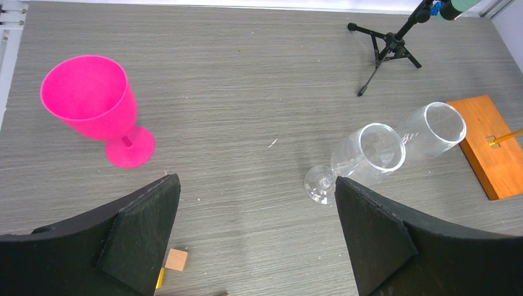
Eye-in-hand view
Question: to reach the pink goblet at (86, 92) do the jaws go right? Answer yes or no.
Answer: No

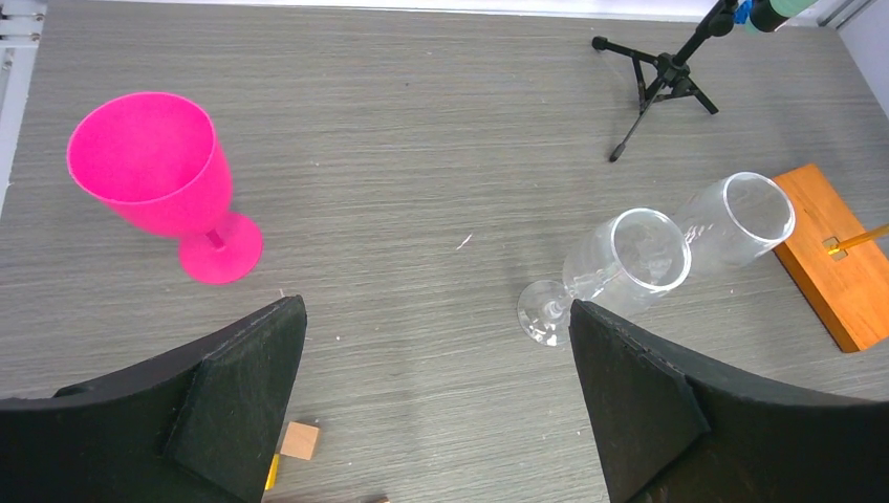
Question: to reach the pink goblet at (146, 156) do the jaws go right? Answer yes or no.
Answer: No

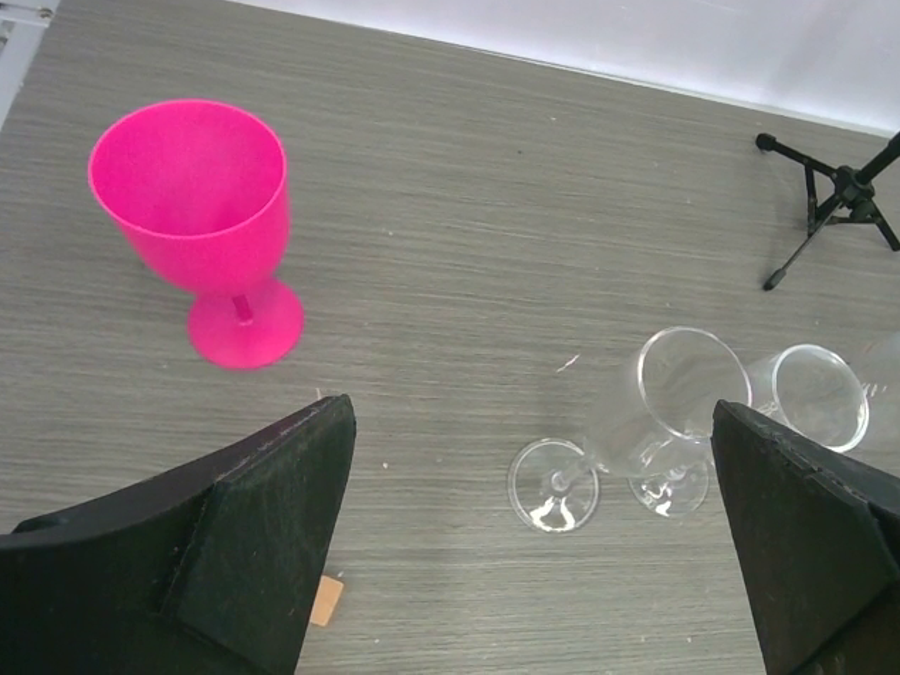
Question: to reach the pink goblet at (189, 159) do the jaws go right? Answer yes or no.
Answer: No

